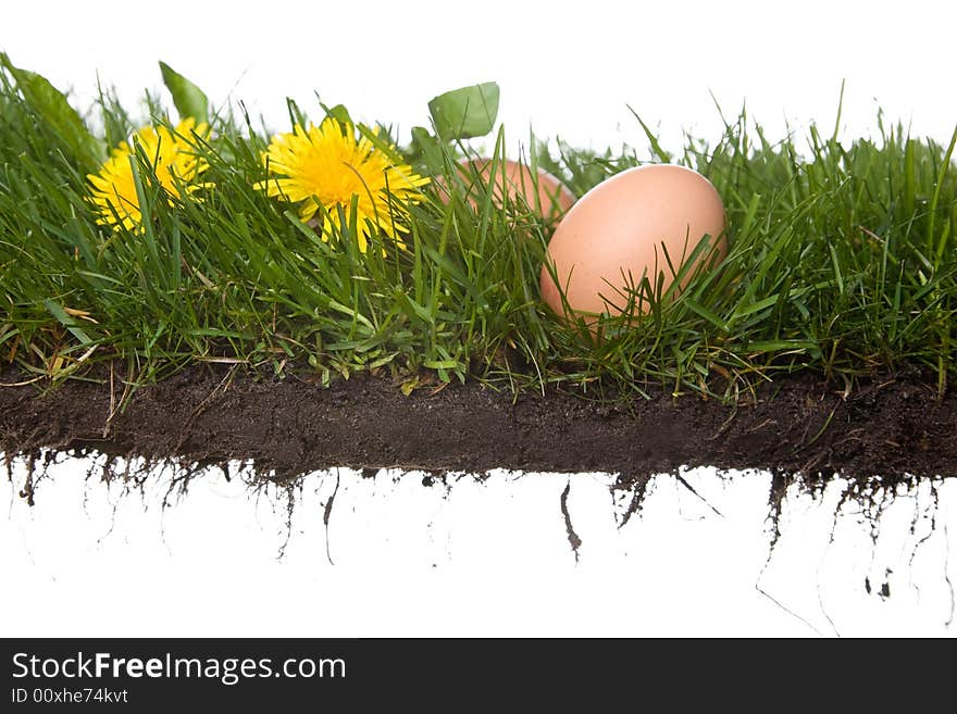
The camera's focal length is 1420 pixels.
(1) Estimate the distance between the camera and the yellow dandelion flower near (340, 179).
Options: 776 mm | 125 mm | 230 mm | 422 mm
Solution: 422 mm
(2) What's the distance from my viewpoint to the green leaf near (465, 111)?
Options: 1262 mm | 761 mm | 459 mm | 2093 mm
Solution: 459 mm
(3) Depth-wise, point (52, 129) or point (872, 489): which comes first?
Options: point (52, 129) | point (872, 489)
Solution: point (872, 489)
(4) Quick one: depth of the brown egg near (631, 236)?
Options: 260 mm | 394 mm | 113 mm | 171 mm
Solution: 394 mm
(5) Given 700 mm, is point (475, 437) nearer the camera than that?
Options: Yes | No
Solution: Yes
(6) Does point (286, 451) sit beyond the 1000 mm mark from the camera?
Options: Yes | No
Solution: No
(7) Find the distance between the brown egg near (631, 236) and the yellow dandelion flower near (340, 179).
Options: 42 mm | 90 mm
Solution: 90 mm
(8) Now find how far the green leaf near (465, 111) is from point (872, 489).
Options: 262 mm | 174 mm
Solution: 174 mm
